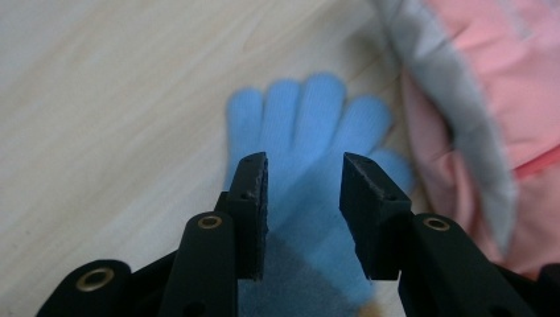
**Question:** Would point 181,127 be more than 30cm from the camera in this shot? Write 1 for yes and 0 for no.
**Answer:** 0

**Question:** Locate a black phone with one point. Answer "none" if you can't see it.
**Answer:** none

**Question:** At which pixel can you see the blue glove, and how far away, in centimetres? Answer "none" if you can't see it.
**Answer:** 311,164, 13.4cm

